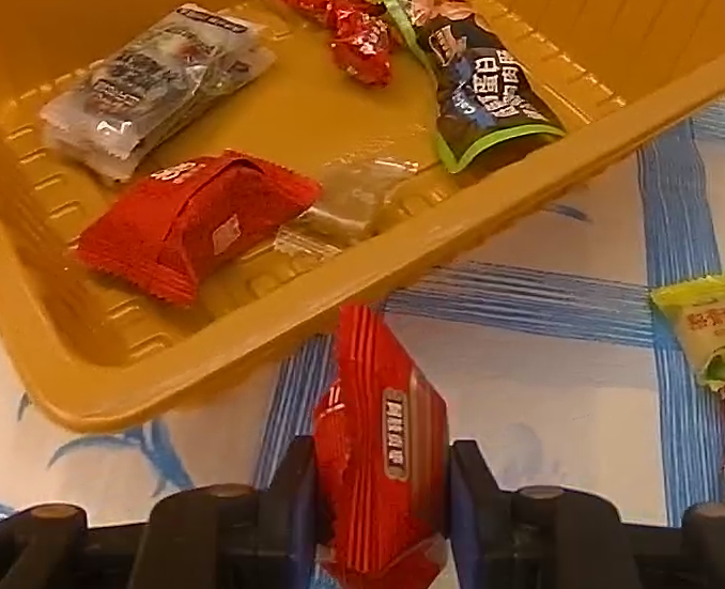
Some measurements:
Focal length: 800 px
1. Say how much deeper the surface at x=52, y=164 sits than the surface at x=137, y=357. No need to be exact.
44 millimeters
2. Say how much deeper the surface at x=218, y=56 sits than the surface at x=101, y=374. No need to be exact.
127 millimeters
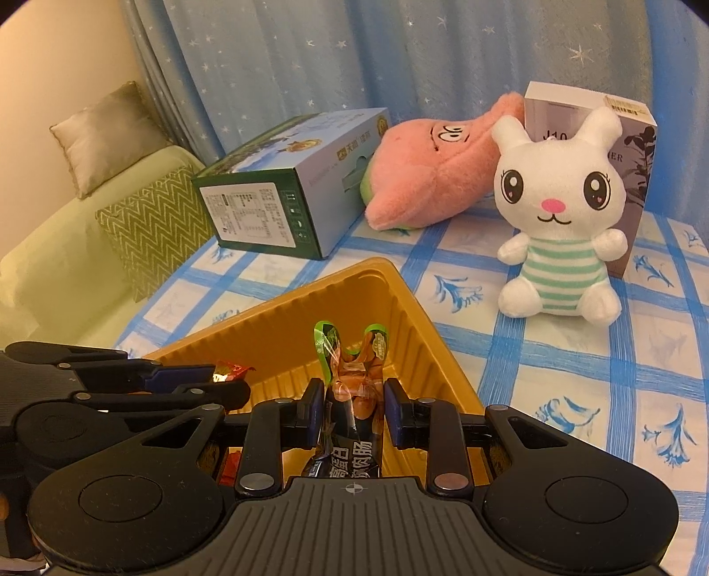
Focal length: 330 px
3. Say how much deeper the surface at x=140, y=288 sits than the surface at x=262, y=116. No need to be exact.
134 millimeters
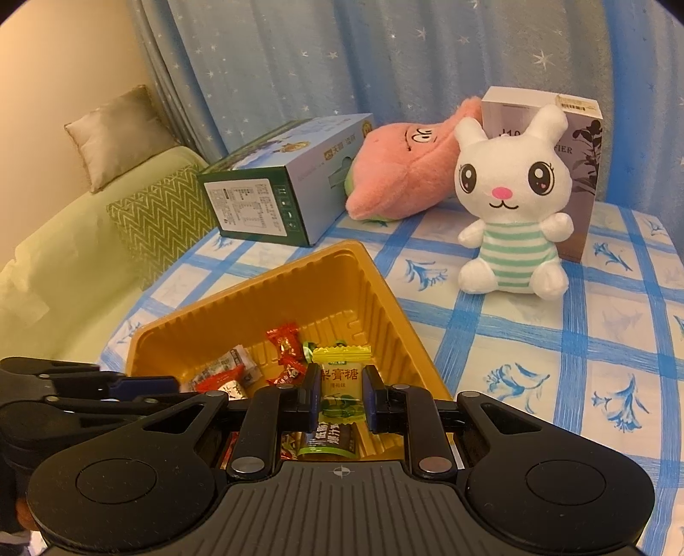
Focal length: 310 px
4. Say how much deeper the surface at x=119, y=182 sits than the surface at x=419, y=125. No need to be exact.
612 millimeters
